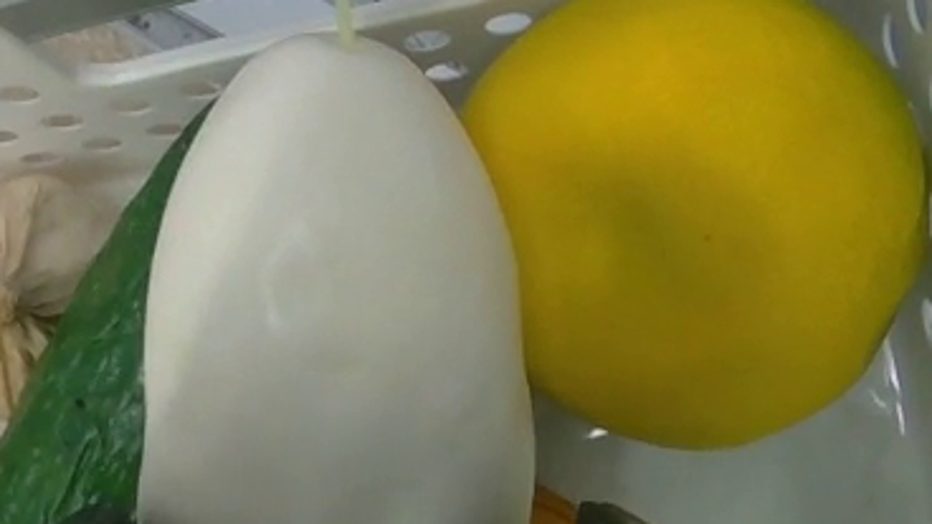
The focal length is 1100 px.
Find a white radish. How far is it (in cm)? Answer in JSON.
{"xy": [333, 489], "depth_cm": 13.6}
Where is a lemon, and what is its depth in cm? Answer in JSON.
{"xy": [690, 130], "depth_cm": 15.2}
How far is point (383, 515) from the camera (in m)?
0.137
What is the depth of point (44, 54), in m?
0.189
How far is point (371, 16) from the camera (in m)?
0.190
